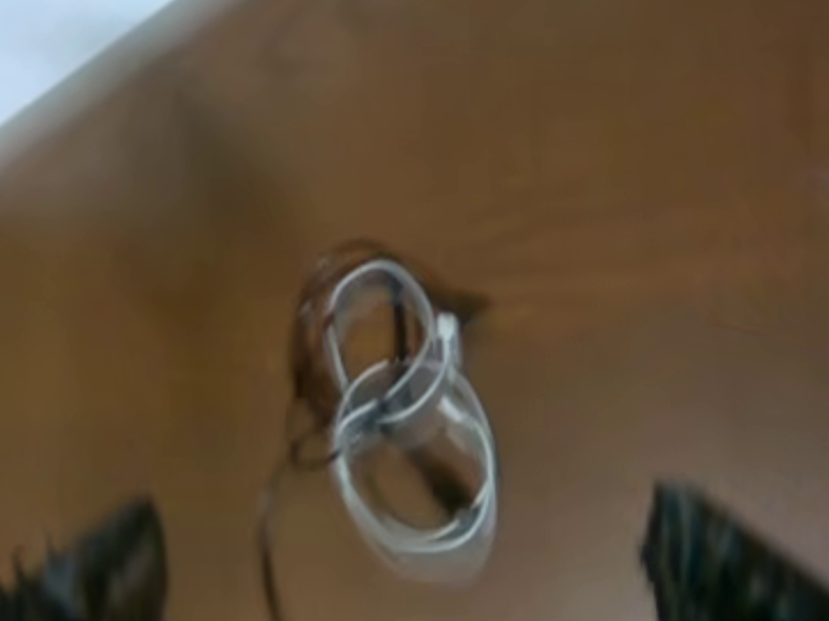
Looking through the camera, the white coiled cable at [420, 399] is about 0.464 metres away.
